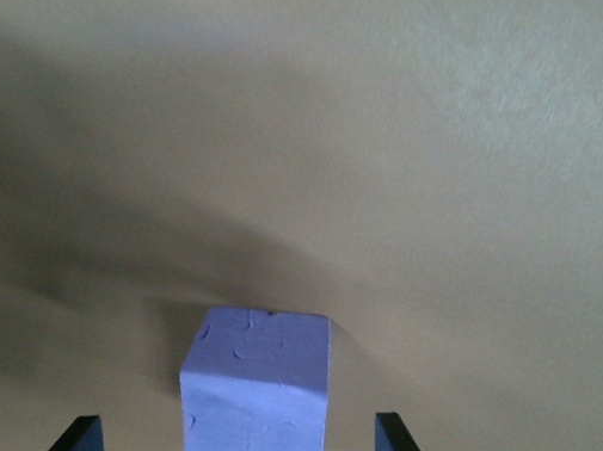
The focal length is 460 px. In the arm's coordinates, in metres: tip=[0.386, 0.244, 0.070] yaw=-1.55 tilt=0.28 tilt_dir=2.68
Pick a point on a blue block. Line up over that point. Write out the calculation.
Blue block: pixel (256, 368)
Going straight down, the gripper lands at: (248, 388)
Error right in the image ~ 0.002 m
Error up in the image ~ 0.003 m
Image right, in the arm's axes = (cos(yaw), sin(yaw)) = (cos(-1.55), sin(-1.55)) = (0.021, -1.000)
Image up, in the arm's axes = (-sin(yaw), cos(yaw)) = (1.000, 0.021)
Move = error right * image right + error up * image up = 0.002 * (0.021, -1.000) + 0.003 * (1.000, 0.021) = (0.003, -0.002) m
New position = tip + move = (0.386, 0.244) + (0.003, -0.002) = (0.389, 0.242) m
Length of the move = sqrt(0.003**2 + (-0.002)**2) = 0.004 m
Lined up already (within 0.02 m)? 0.004 < 0.02, so yes
